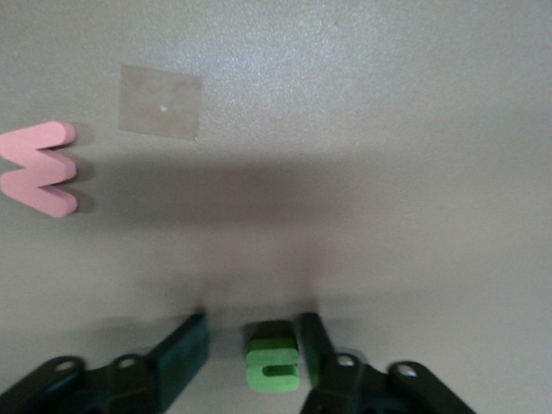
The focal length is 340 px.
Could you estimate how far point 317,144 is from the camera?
0.134 metres

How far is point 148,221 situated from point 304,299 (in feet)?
0.246

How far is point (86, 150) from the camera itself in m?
0.129

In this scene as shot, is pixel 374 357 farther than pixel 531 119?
Yes

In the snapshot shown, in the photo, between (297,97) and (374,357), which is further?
(374,357)

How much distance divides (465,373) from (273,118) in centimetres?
15.5

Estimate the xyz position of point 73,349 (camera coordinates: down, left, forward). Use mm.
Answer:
(64, 92, 149)

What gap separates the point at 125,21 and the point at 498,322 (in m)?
0.206

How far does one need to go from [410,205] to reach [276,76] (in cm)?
7.7

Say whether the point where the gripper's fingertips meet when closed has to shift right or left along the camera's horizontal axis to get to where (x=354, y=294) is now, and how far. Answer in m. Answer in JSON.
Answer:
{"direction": "right", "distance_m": 0.045}

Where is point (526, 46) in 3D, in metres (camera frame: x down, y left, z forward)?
(-0.064, -0.097, 0.130)

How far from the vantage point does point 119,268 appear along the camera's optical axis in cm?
14.1

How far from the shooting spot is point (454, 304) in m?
0.155

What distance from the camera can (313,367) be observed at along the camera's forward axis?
12.7cm

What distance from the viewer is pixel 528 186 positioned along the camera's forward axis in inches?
5.65

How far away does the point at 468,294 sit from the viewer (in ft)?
0.505

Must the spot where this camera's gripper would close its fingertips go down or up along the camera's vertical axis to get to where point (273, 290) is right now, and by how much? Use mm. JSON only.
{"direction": "up", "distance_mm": 24}

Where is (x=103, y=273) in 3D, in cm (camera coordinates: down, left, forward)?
(2.8, 7.4, 14.1)

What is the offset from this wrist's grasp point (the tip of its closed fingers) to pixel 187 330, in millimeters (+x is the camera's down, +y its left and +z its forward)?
(-9, 27, -26)

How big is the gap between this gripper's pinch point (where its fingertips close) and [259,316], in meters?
0.018

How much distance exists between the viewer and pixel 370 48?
127mm

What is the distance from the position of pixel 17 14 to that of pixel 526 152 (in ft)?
0.667

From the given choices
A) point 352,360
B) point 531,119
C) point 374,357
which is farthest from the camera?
point 374,357

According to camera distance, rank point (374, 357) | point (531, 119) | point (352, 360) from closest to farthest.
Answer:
point (352, 360)
point (531, 119)
point (374, 357)

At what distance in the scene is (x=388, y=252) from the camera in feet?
0.481

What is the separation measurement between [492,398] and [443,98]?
15.2 cm
